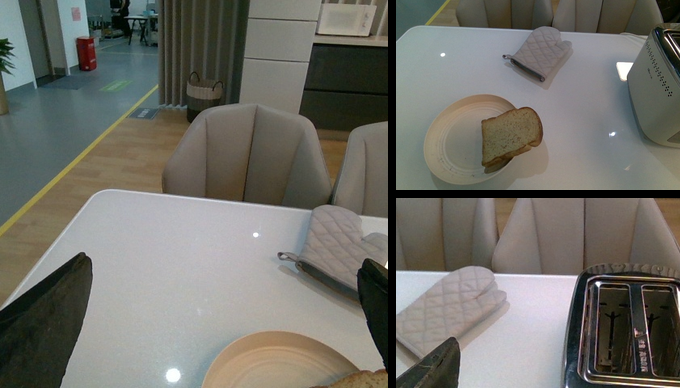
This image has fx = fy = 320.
For the TCP to reach the toaster located at x=645, y=356, what translation is needed in the TCP frame, in centimeters? No need to be exact. Leave out the unit. Positive means right and up and forward.

[7, -15, 15]

